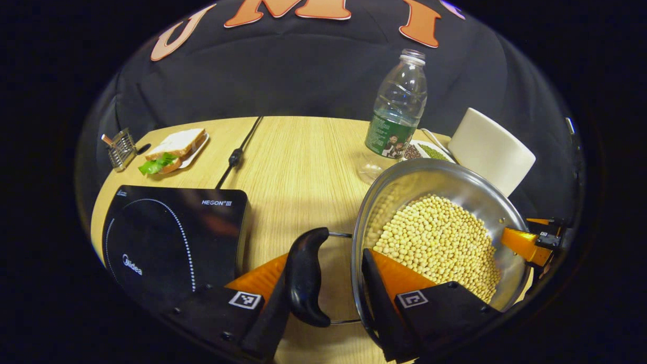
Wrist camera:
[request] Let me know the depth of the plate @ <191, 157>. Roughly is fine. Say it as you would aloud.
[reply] twenty-four centimetres
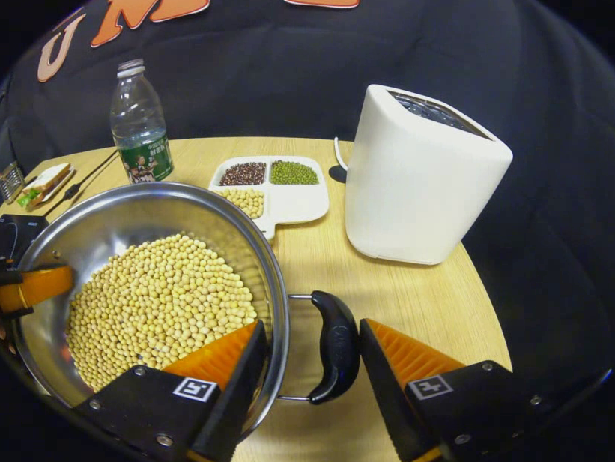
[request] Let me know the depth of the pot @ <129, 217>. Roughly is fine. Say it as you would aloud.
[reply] nineteen centimetres
